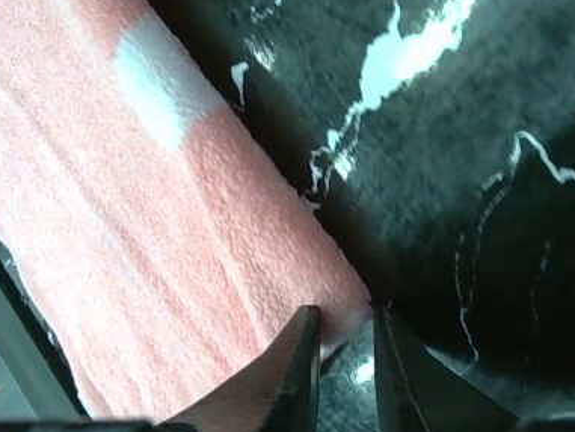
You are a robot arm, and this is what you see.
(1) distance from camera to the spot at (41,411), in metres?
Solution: roughly 0.524 metres
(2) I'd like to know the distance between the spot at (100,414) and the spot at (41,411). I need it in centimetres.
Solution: roughly 21.8 centimetres
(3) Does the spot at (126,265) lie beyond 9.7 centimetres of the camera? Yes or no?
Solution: yes
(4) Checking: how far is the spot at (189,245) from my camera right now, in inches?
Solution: roughly 7.4 inches
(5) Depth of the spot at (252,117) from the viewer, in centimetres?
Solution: roughly 16.2 centimetres
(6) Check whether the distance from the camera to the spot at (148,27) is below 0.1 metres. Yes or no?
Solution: no
